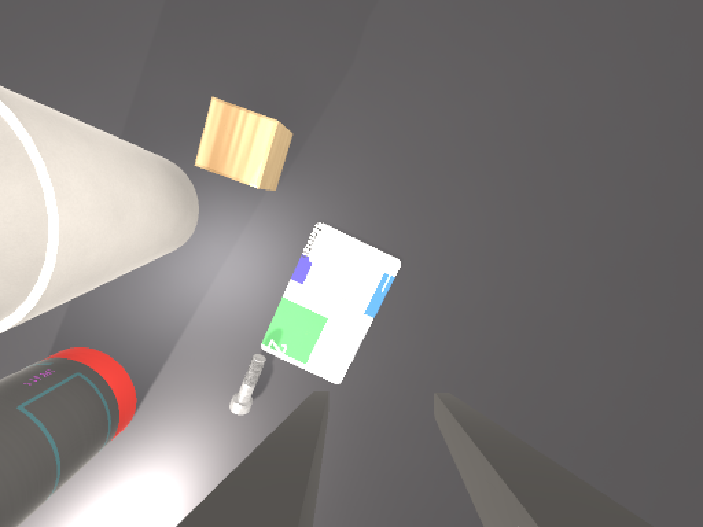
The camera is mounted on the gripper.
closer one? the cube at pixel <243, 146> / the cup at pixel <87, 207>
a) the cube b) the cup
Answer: b)
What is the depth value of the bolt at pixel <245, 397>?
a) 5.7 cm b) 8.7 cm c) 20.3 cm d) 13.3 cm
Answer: c)
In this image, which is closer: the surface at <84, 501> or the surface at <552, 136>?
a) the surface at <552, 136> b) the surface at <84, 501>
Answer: a)
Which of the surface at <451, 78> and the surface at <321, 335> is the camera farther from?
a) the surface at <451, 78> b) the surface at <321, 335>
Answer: b)
